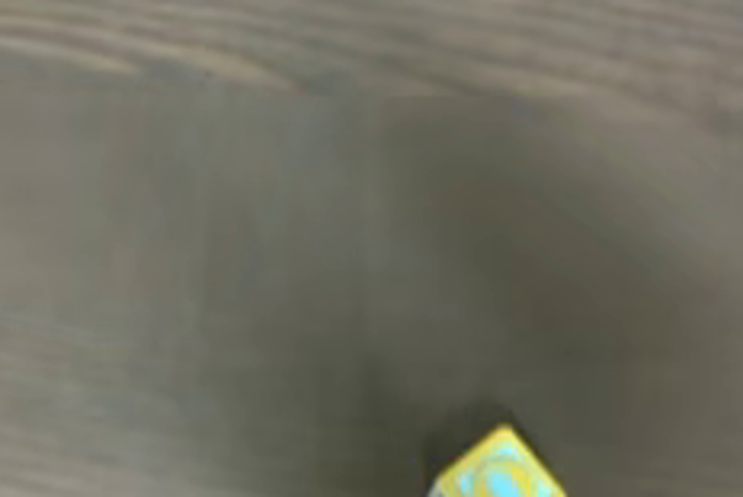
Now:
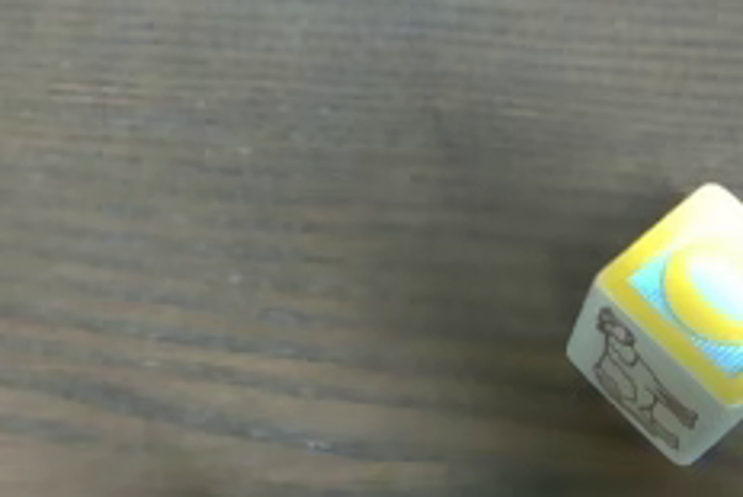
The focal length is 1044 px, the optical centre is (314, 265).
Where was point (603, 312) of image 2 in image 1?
[440, 496]
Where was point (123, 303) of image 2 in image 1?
[174, 458]
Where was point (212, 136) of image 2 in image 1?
[229, 350]
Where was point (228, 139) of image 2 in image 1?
[238, 352]
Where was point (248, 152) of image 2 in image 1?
[250, 362]
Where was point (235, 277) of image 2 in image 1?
[240, 445]
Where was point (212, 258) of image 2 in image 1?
[227, 432]
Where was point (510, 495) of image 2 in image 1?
out of view
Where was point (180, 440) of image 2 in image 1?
out of view
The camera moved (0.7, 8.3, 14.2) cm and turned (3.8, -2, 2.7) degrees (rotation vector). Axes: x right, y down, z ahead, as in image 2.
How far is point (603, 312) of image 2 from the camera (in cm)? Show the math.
In image 1: (440, 496)
Lens distortion: small
With the camera's turn undone = (440, 496) rotated by (-3.8, 2, -2.7) degrees = (492, 564)
Disparity in y = 564 - 312 = 252 px
Pixels from centre = 564 - 265 = 299 px
Depth = (focal length * move down - pixels from centre * move ahead) / disparity = (1044 * 8.3 - 299 * 14.2) / 252 = (8665.2 - 4245.8) / 252 = 4419.4 / 252 = 17.5 cm
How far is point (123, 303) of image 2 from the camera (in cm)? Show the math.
In image 1: (174, 458)
Lens distortion: small
With the camera's turn undone = (174, 458) rotated by (-3.8, 2, -2.7) degrees = (220, 535)
Disparity in y = 535 - 303 = 232 px
Pixels from centre = 535 - 265 = 270 px
Depth = (focal length * move down - pixels from centre * move ahead) / disparity = (1044 * 8.3 - 270 * 14.2) / 232 = (8665.2 - 3834) / 232 = 4831.2 / 232 = 20.8 cm
